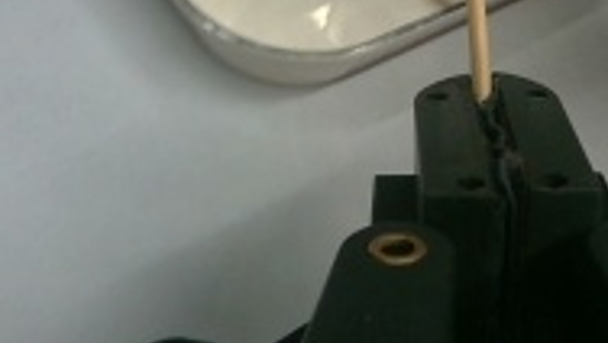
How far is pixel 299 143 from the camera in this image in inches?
6.41

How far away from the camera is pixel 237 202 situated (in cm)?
15.3

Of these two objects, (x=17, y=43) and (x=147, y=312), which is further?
(x=17, y=43)

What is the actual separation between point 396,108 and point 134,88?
0.200 ft

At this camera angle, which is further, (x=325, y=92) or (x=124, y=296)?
(x=325, y=92)

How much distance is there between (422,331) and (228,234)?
0.299ft

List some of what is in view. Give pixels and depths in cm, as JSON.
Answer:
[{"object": "tray", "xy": [215, 24], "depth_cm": 15.5}]

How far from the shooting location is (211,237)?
148 mm

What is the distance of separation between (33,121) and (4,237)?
2.7cm

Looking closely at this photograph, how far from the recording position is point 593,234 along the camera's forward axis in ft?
0.23

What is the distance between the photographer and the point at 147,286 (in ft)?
0.46

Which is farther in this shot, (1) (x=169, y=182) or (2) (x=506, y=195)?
(1) (x=169, y=182)

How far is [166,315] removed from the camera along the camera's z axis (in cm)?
13.9

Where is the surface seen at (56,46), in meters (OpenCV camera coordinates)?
(-0.056, -0.029, 0.169)

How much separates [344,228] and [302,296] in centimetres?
1.8

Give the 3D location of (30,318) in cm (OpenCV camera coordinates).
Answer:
(-4.8, 2.6, 13.6)

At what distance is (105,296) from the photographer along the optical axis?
0.14 metres

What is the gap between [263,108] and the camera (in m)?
0.17
